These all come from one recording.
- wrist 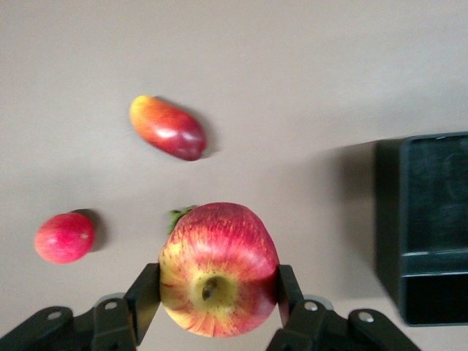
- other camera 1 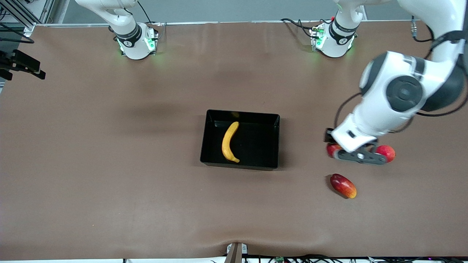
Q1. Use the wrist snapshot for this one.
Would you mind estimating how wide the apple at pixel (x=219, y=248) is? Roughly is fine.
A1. 62 mm

